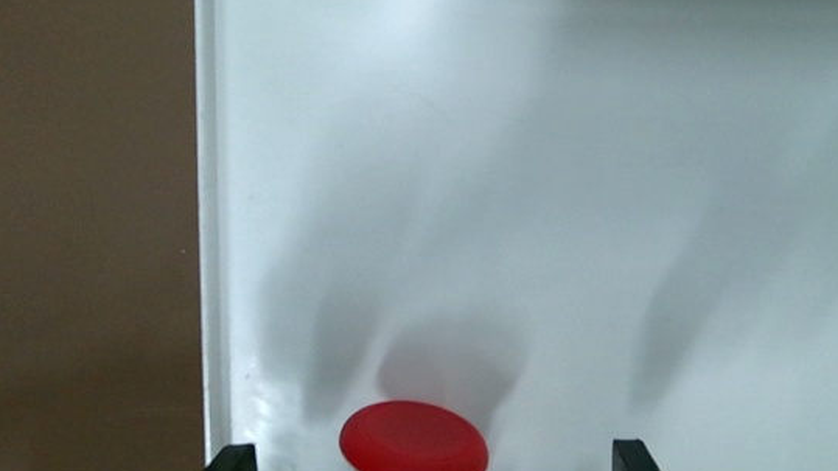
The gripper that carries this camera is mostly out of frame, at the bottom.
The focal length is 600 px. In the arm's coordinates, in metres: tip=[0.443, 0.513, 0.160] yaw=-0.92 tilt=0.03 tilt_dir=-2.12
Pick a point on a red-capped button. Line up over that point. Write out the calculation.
Red-capped button: at (415, 446)
Going straight down, the gripper lands at: (443, 361)
Error right in the picture ≈ -0.009 m
Error up in the picture ≈ -0.016 m
Picture right, in the arm's axes = (cos(yaw), sin(yaw)) = (cos(-0.92), sin(-0.92)) = (0.606, -0.796)
Picture up, in the arm's axes = (-sin(yaw), cos(yaw)) = (0.796, 0.606)
Move = error right * picture right + error up * picture up = -0.009 * (0.606, -0.796) + (-0.016) * (0.796, 0.606) = (-0.018, -0.003) m
Goal = tip + move = (0.443, 0.513) + (-0.018, -0.003) = (0.425, 0.510) m
Length of the move = sqrt((-0.018)^2 + (-0.003)^2) = 0.018 m
Lined up before moving (within 0.02 m)? 0.018 < 0.02, so yes
